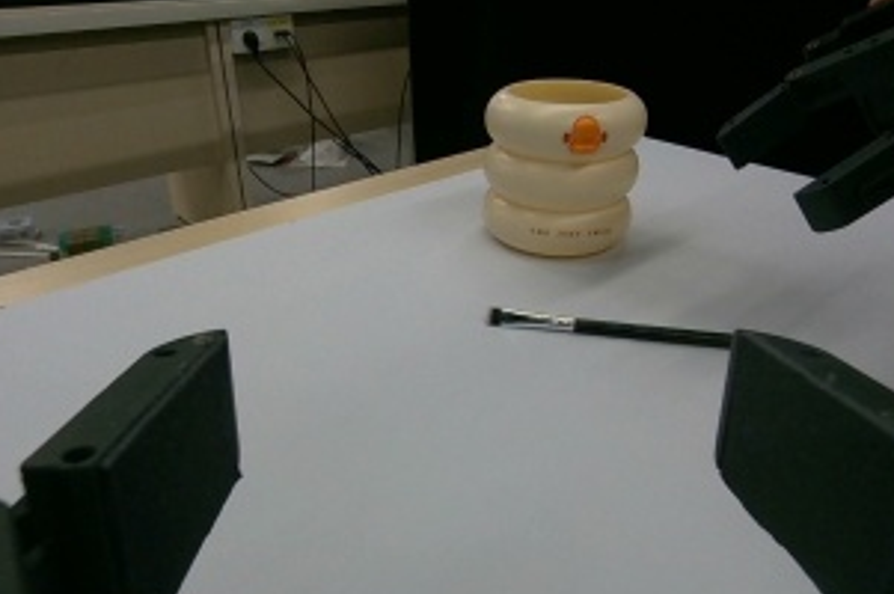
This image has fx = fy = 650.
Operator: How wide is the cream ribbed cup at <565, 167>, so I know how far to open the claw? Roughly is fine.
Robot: Approx. 97 mm
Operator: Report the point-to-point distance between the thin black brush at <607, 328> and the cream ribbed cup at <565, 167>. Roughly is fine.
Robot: Approx. 108 mm
